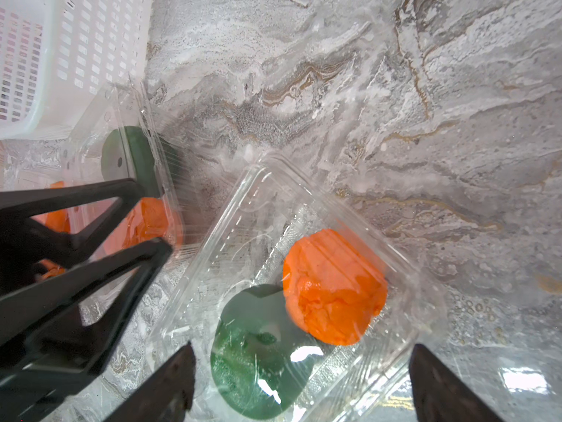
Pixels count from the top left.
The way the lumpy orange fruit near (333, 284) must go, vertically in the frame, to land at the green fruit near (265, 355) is down.
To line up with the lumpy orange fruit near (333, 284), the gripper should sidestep right.
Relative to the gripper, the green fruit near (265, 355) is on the left.
